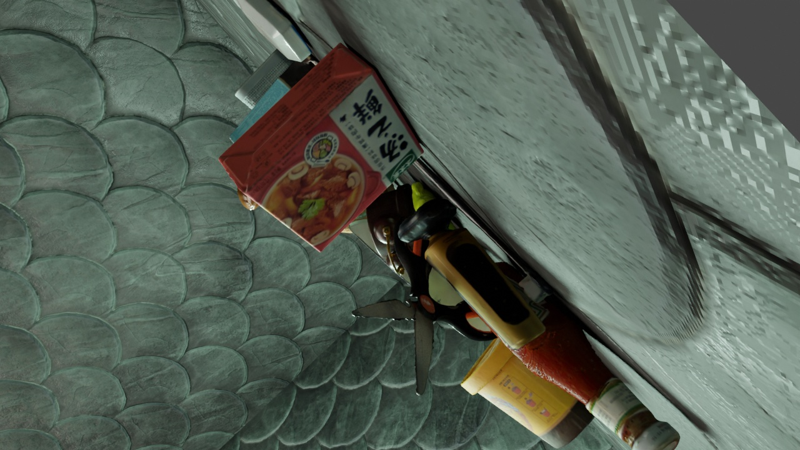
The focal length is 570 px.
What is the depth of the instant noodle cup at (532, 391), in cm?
60.0
